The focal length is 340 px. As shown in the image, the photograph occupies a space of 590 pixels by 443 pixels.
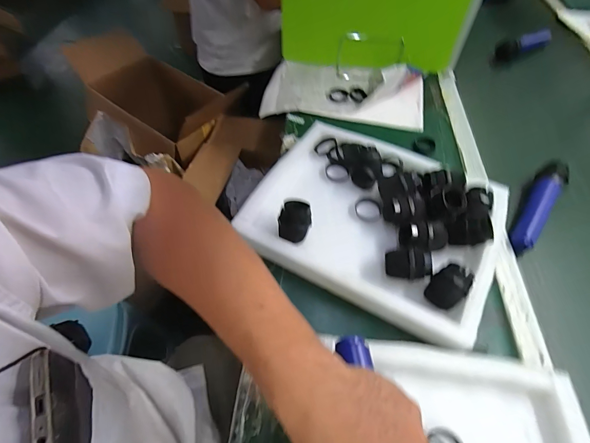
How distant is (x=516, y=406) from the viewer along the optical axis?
0.379 meters

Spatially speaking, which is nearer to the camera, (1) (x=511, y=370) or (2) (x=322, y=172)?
(1) (x=511, y=370)

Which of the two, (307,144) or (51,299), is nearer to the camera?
(51,299)

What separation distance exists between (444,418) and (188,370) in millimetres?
390

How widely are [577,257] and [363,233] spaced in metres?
0.548

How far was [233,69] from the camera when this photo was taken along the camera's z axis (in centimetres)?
110.9

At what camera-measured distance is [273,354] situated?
0.234 m

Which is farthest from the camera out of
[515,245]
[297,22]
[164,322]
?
[297,22]

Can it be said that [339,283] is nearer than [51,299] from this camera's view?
No

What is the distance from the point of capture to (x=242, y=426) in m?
0.383

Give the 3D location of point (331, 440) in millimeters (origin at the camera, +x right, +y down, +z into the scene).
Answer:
(23, 141, 217)

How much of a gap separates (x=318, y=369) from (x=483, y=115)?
3.160ft

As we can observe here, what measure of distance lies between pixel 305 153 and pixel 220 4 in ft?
2.413

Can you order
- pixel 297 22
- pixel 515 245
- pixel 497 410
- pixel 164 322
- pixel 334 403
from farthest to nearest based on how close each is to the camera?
pixel 297 22 > pixel 164 322 > pixel 515 245 > pixel 497 410 > pixel 334 403

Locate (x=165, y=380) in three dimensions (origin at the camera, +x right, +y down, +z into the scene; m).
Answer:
(-0.182, 0.223, 0.473)

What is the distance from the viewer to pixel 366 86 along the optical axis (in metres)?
0.841

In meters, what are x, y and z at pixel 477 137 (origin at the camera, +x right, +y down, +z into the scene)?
(0.517, -0.237, 0.956)

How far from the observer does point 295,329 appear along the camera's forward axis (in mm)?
248

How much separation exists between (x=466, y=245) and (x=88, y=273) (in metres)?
0.474

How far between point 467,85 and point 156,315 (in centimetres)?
108.6

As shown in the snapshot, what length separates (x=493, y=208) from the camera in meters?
0.523

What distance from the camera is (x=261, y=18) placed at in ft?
3.426

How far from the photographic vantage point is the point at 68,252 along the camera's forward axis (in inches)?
9.16
